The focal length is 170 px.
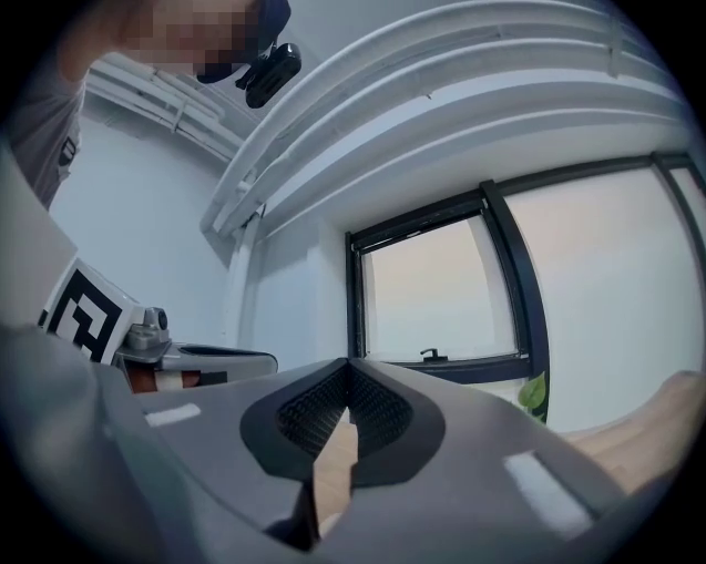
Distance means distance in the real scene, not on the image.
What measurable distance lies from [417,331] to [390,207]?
2.287ft

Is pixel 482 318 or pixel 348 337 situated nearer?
pixel 482 318

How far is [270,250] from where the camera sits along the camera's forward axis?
4.088 ft

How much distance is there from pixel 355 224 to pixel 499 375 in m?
1.100

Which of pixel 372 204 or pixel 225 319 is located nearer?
pixel 372 204

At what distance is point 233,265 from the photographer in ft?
3.657

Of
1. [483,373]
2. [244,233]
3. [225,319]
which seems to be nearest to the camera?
[483,373]

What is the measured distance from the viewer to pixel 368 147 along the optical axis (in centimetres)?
73.9

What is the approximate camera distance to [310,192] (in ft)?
3.344

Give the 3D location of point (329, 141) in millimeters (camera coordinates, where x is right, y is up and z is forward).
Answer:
(-112, 668, 652)

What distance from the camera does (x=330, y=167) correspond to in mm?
855

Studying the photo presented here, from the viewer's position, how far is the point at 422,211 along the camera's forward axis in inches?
34.09

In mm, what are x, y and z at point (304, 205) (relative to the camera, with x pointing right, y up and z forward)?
(-346, 542, 1102)

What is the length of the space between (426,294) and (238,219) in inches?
55.15

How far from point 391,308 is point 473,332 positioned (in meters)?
0.433

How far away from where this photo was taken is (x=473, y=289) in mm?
689

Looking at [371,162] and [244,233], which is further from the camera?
[244,233]

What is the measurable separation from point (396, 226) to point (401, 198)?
0.164 meters

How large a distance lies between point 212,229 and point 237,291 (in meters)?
0.828

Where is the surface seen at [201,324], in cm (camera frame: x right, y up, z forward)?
(-124.5, -34.8, 108.0)

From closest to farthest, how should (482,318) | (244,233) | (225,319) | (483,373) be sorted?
(483,373), (482,318), (225,319), (244,233)

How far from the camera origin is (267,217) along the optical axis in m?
1.225

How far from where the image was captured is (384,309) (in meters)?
0.938
